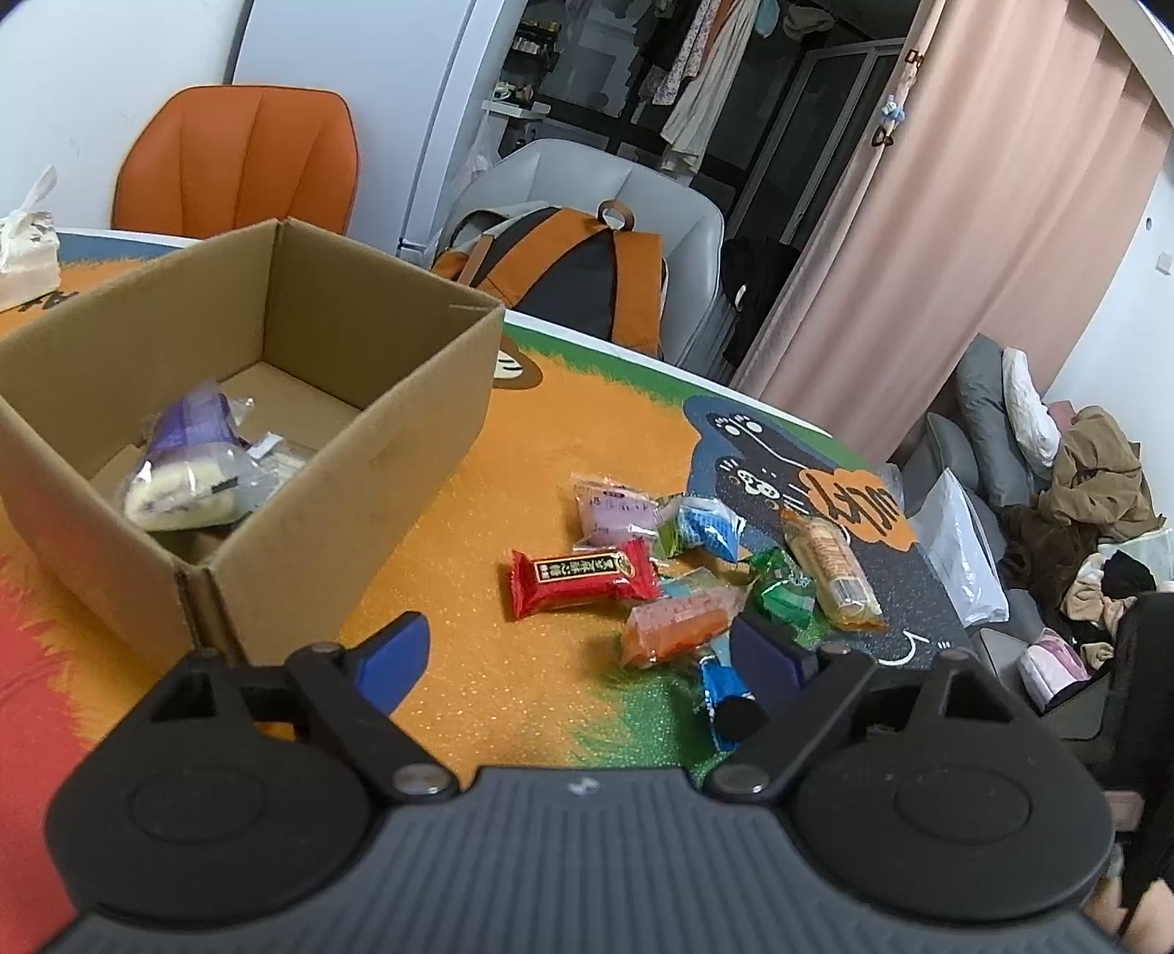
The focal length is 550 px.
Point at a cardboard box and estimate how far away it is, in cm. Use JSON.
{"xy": [360, 356], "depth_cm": 29.1}
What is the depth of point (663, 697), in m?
0.241
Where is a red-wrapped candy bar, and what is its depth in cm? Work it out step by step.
Location: (621, 571)
Edges: (510, 585), (652, 565)
Apparent span = √((652 − 510)² + (585 − 565)²) = 143 px
True span ≈ 7.2 cm
Distance = focal length × true span / apparent span = 550 × 7.2 / 143 = 27.7 cm
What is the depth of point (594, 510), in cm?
29.5
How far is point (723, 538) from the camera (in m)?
0.313
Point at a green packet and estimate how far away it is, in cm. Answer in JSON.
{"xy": [780, 591], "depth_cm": 28.5}
